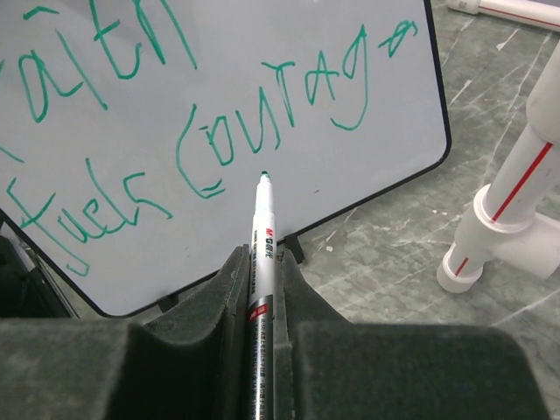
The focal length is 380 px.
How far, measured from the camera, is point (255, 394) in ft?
0.287

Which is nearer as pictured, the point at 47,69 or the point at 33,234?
the point at 47,69

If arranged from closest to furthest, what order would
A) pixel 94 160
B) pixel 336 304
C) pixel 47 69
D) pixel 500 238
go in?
1. pixel 500 238
2. pixel 47 69
3. pixel 94 160
4. pixel 336 304

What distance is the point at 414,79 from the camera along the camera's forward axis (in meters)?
0.371

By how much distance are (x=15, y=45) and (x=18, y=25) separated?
1.5cm

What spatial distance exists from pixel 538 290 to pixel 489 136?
7.21 inches

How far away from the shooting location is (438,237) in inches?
15.81

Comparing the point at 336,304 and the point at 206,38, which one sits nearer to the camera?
the point at 206,38

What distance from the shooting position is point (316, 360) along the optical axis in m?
0.034

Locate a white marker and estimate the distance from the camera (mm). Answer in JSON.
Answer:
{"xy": [262, 237], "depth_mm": 146}

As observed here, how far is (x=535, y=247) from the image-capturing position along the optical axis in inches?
8.81

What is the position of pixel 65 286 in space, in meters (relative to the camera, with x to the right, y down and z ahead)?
(-0.270, 0.096, 0.474)

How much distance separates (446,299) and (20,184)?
40.4 cm

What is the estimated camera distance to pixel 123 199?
34.7 centimetres

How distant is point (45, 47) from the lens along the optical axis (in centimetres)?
27.9

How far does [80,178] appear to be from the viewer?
1.083ft

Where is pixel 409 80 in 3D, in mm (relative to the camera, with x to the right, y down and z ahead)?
(127, -127, 370)

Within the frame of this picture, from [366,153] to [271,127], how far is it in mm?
107
